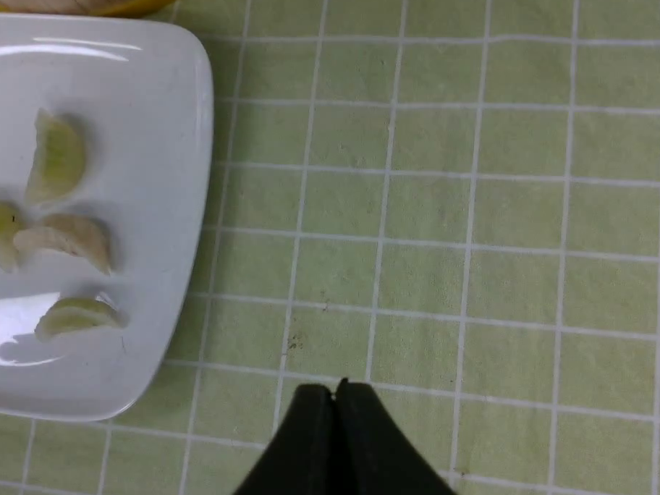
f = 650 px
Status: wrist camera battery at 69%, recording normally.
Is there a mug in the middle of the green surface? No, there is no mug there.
So how far away from us is the plate near (144, 84) in this picture in cm? Digits only. 39.9
camera to the surface at (620, 180) distance pls
(Unit: cm) Digits only. 35.0
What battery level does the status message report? 69%
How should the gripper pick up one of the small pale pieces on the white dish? Close on it gently, since it looks soft and could be squashed.
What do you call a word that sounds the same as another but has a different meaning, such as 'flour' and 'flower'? It is called a homophone.
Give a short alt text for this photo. White plate with pale pieces on green checked surface
